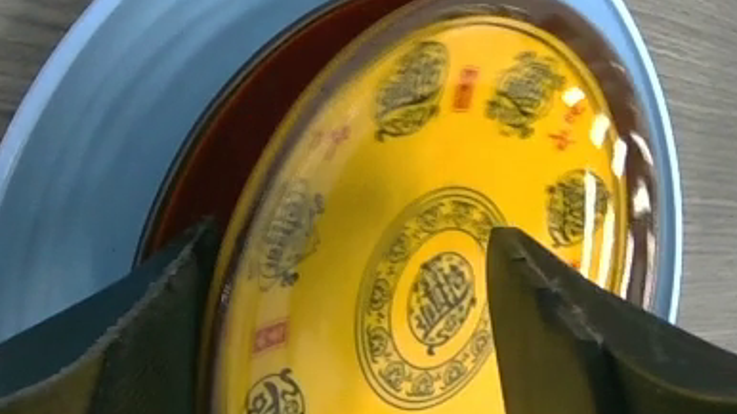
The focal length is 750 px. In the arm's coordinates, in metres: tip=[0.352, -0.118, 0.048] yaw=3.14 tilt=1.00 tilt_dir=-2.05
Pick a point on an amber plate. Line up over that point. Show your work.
Amber plate: pixel (422, 147)
Going straight down, the gripper lands at: (359, 240)
Error right in the image ≈ 0.014 m
Error up in the image ≈ 0.018 m
Image right, in the arm's axes = (cos(yaw), sin(yaw)) = (cos(3.14), sin(3.14)) = (-1.000, 0.002)
Image up, in the arm's axes = (-sin(yaw), cos(yaw)) = (-0.002, -1.000)
Move = error right × image right + error up × image up = 0.014 × (-1.000, 0.002) + 0.018 × (-0.002, -1.000) = (-0.014, -0.018) m
Target = tip + move = (0.352, -0.118) + (-0.014, -0.018) = (0.338, -0.136) m
Length of the move = √((-0.014)² + (-0.018)²) = 0.023 m
Lined up before moving (within 0.02 m)? 0.023 ≥ 0.02, so no
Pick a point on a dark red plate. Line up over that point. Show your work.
Dark red plate: pixel (256, 105)
Going straight down, the gripper lands at: (359, 240)
Error right in the image ≈ -0.023 m
Error up in the image ≈ 0.026 m
Image right, in the arm's axes = (cos(yaw), sin(yaw)) = (cos(3.14), sin(3.14)) = (-1.000, 0.002)
Image up, in the arm's axes = (-sin(yaw), cos(yaw)) = (-0.002, -1.000)
Move = error right × image right + error up × image up = -0.023 × (-1.000, 0.002) + 0.026 × (-0.002, -1.000) = (0.023, -0.026) m
Target = tip + move = (0.352, -0.118) + (0.023, -0.026) = (0.375, -0.144) m
Length of the move = √(0.023² + (-0.026)²) = 0.035 m
Lined up before moving (within 0.02 m)? 0.035 ≥ 0.02, so no
